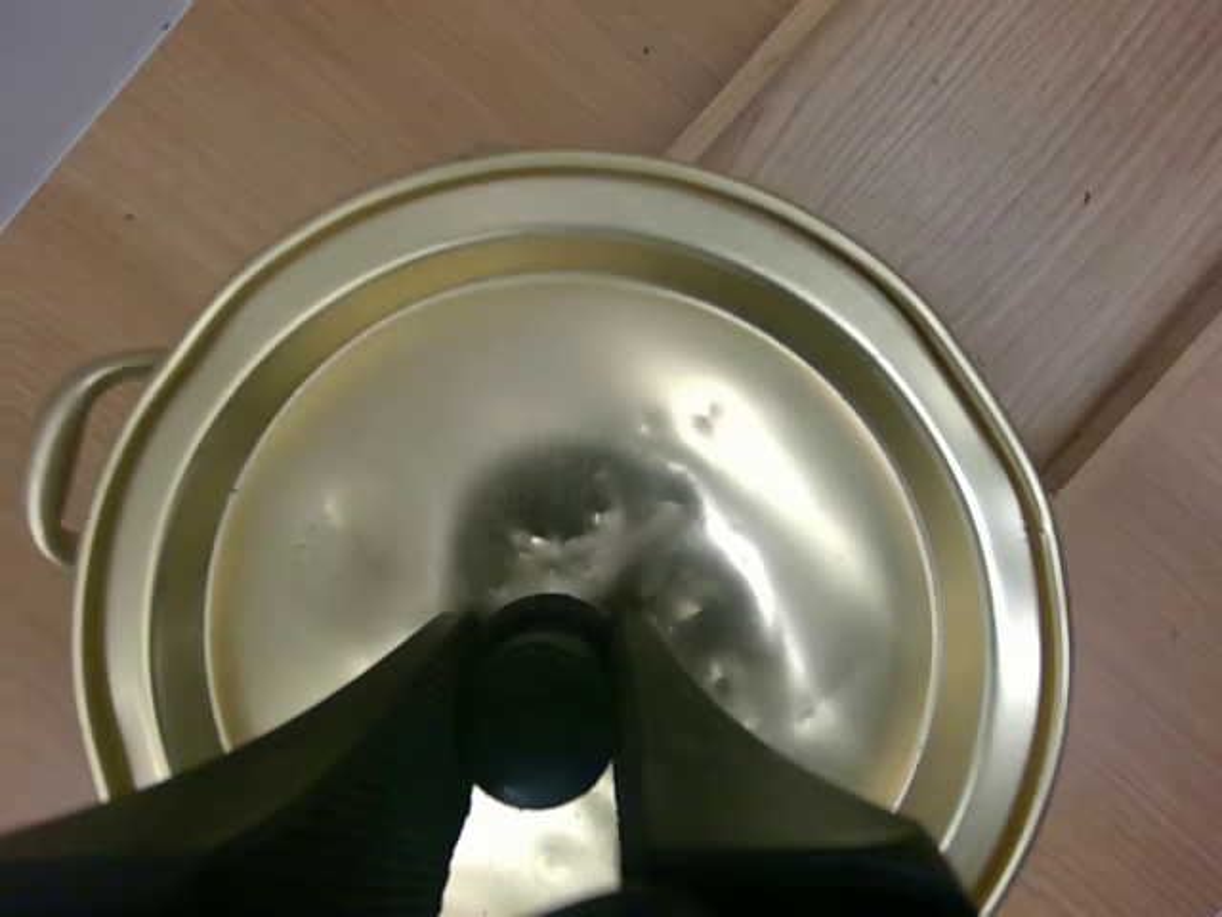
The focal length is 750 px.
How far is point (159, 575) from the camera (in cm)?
13.0
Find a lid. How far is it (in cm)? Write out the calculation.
Position in the image: (520, 373)
Edge pixels: (125, 442), (1059, 563)
Apparent span = √((1059 − 125)² + (563 − 442)²) = 942 px
Real span ≈ 16.0 cm
Distance from the camera = focal length × real span / apparent span = 750 × 16.0 / 942 = 12.7 cm
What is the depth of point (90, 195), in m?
0.235
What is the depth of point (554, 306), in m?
0.132
